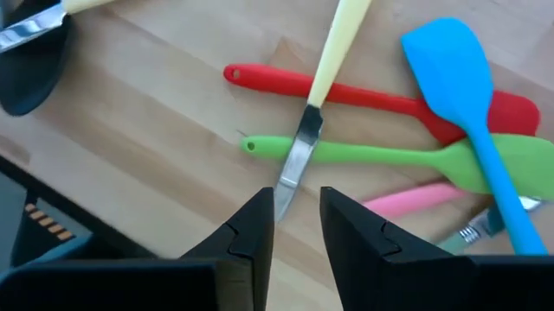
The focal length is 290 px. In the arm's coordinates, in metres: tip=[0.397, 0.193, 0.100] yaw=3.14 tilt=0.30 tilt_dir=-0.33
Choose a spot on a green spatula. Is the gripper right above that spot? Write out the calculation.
Green spatula: at (525, 150)
Where the gripper would land: (332, 145)
Gap right in the picture: about 0.119 m
Gap up in the picture: about 0.005 m
Picture right, in the arm's axes = (cos(yaw), sin(yaw)) = (cos(3.14), sin(3.14)) = (-1.000, 0.002)
Picture up, in the arm's axes = (-sin(yaw), cos(yaw)) = (-0.002, -1.000)
Move = gap right * picture right + gap up * picture up = 0.119 * (-1.000, 0.002) + 0.005 * (-0.002, -1.000) = (-0.119, -0.005) m
Target = tip + move = (0.397, 0.193) + (-0.119, -0.005) = (0.278, 0.188) m
Distance to move = sqrt((-0.119)^2 + (-0.005)^2) = 0.119 m
Lined up (within 0.02 m)? 0.119 >= 0.02, so no
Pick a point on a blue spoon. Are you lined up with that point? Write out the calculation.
Blue spoon: at (443, 50)
Where the gripper would land: (332, 145)
Gap right in the picture: about 0.064 m
Gap up in the picture: about 0.064 m
Picture right, in the arm's axes = (cos(yaw), sin(yaw)) = (cos(3.14), sin(3.14)) = (-1.000, 0.002)
Picture up, in the arm's axes = (-sin(yaw), cos(yaw)) = (-0.002, -1.000)
Move = gap right * picture right + gap up * picture up = 0.064 * (-1.000, 0.002) + 0.064 * (-0.002, -1.000) = (-0.064, -0.064) m
Target = tip + move = (0.397, 0.193) + (-0.064, -0.064) = (0.333, 0.129) m
Distance to move = sqrt((-0.064)^2 + (-0.064)^2) = 0.091 m
Lined up (within 0.02 m)? 0.091 >= 0.02, so no
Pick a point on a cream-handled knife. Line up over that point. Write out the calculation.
Cream-handled knife: at (349, 15)
Where the gripper would land: (332, 145)
Gap right in the picture: about 0.007 m
Gap up in the picture: about 0.087 m
Picture right, in the arm's axes = (cos(yaw), sin(yaw)) = (cos(3.14), sin(3.14)) = (-1.000, 0.002)
Picture up, in the arm's axes = (-sin(yaw), cos(yaw)) = (-0.002, -1.000)
Move = gap right * picture right + gap up * picture up = 0.007 * (-1.000, 0.002) + 0.087 * (-0.002, -1.000) = (-0.007, -0.087) m
Target = tip + move = (0.397, 0.193) + (-0.007, -0.087) = (0.390, 0.106) m
Distance to move = sqrt((-0.007)^2 + (-0.087)^2) = 0.087 m
Lined up already (within 0.02 m)? 0.087 >= 0.02, so no
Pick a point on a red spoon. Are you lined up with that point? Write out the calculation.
Red spoon: at (514, 115)
Where the gripper would land: (332, 145)
Gap right in the picture: about 0.110 m
Gap up in the picture: about 0.026 m
Picture right, in the arm's axes = (cos(yaw), sin(yaw)) = (cos(3.14), sin(3.14)) = (-1.000, 0.002)
Picture up, in the arm's axes = (-sin(yaw), cos(yaw)) = (-0.002, -1.000)
Move = gap right * picture right + gap up * picture up = 0.110 * (-1.000, 0.002) + 0.026 * (-0.002, -1.000) = (-0.110, -0.026) m
Target = tip + move = (0.397, 0.193) + (-0.110, -0.026) = (0.287, 0.167) m
Distance to move = sqrt((-0.110)^2 + (-0.026)^2) = 0.113 m
Lined up (within 0.02 m)? 0.113 >= 0.02, so no
